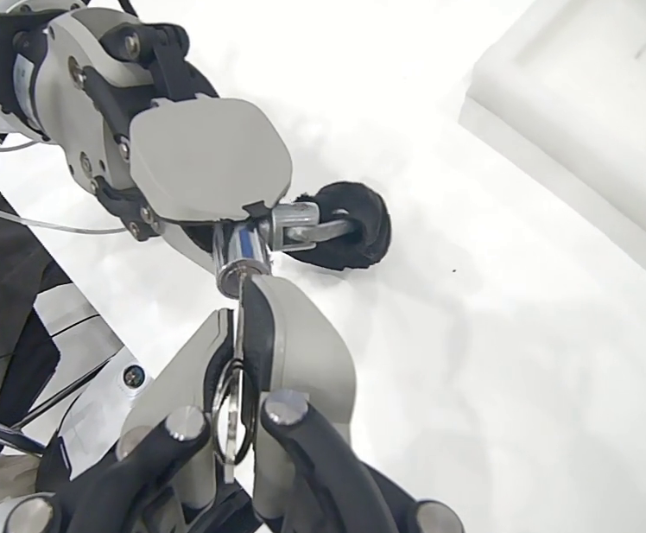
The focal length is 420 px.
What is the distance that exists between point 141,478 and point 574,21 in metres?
0.457

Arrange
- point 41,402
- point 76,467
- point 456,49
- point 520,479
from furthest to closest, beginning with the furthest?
point 41,402, point 76,467, point 456,49, point 520,479

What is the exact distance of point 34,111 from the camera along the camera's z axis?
0.594ft

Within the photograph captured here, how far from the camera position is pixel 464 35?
0.409 meters

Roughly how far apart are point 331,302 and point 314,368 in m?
0.323

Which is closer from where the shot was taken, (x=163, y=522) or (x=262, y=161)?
(x=163, y=522)

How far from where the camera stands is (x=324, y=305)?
418 mm

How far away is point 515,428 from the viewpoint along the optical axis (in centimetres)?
37.8

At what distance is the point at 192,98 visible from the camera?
0.154 meters

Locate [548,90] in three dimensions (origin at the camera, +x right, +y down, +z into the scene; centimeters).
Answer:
(17.5, -13.7, 35.8)

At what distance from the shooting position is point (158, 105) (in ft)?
0.473

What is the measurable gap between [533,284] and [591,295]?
0.149 ft

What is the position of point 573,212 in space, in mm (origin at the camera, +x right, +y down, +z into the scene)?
(209, -44, 380)

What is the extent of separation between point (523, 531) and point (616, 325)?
0.198m

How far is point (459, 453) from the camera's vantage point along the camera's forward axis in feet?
1.263

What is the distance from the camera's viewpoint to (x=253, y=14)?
0.449 m

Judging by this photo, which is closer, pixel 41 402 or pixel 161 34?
pixel 161 34

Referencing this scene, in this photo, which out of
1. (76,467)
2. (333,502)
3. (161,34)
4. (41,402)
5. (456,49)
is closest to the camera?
(333,502)

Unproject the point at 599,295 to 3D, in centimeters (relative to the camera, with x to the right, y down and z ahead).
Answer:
(23.1, 2.5, 37.5)

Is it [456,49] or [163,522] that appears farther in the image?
[456,49]

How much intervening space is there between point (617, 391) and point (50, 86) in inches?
17.98

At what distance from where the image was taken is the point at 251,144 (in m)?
0.151

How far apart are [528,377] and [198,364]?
35.9cm
